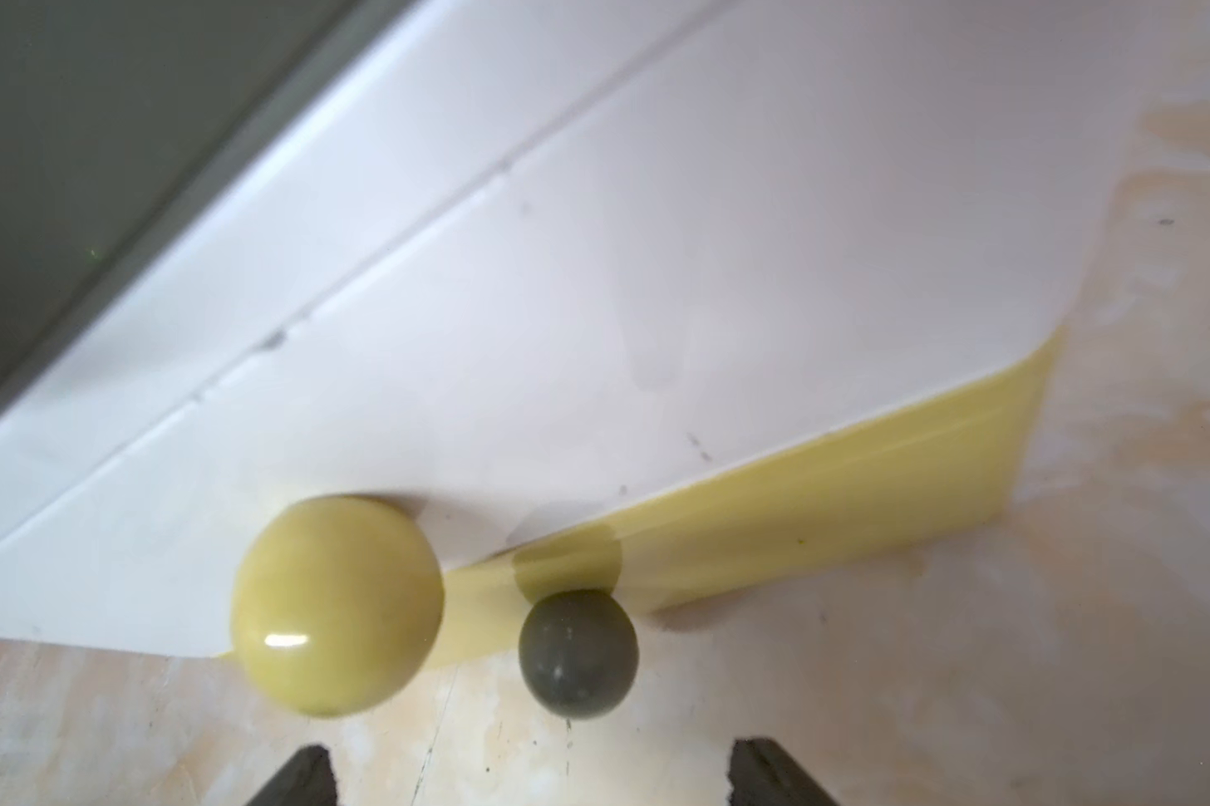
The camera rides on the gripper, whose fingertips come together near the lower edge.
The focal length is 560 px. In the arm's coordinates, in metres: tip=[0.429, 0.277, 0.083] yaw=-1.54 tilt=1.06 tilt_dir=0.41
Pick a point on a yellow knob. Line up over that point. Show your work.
Yellow knob: at (337, 604)
Going straight down, the gripper lands at: (679, 788)
Offset right in the picture ~ -0.001 m
Offset up in the picture ~ 0.019 m
Picture right, in the arm's axes = (cos(yaw), sin(yaw)) = (cos(-1.54), sin(-1.54)) = (0.031, -1.000)
Picture up, in the arm's axes = (-sin(yaw), cos(yaw)) = (1.000, 0.031)
Move = offset right * picture right + offset up * picture up = -0.001 * (0.031, -1.000) + 0.019 * (1.000, 0.031) = (0.019, 0.002) m
New position = tip + move = (0.429, 0.277) + (0.019, 0.002) = (0.448, 0.279) m
Distance to move = sqrt(0.019**2 + 0.002**2) = 0.019 m
Lined up already (within 0.02 m)? 0.019 < 0.02, so yes
